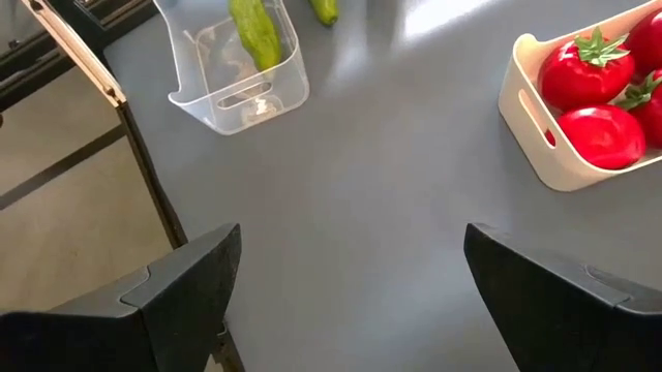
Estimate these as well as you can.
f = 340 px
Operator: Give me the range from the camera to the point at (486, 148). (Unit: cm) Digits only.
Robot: 34.5
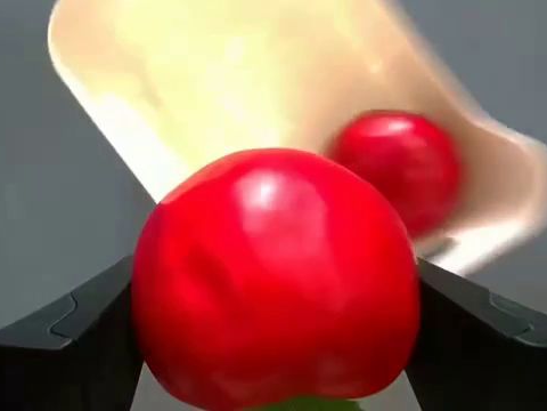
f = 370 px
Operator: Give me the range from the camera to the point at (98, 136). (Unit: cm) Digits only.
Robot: 24.2
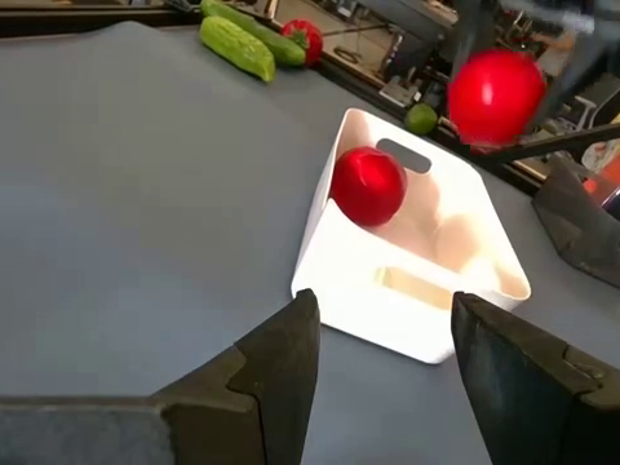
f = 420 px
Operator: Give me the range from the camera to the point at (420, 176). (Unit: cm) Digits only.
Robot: 38.2
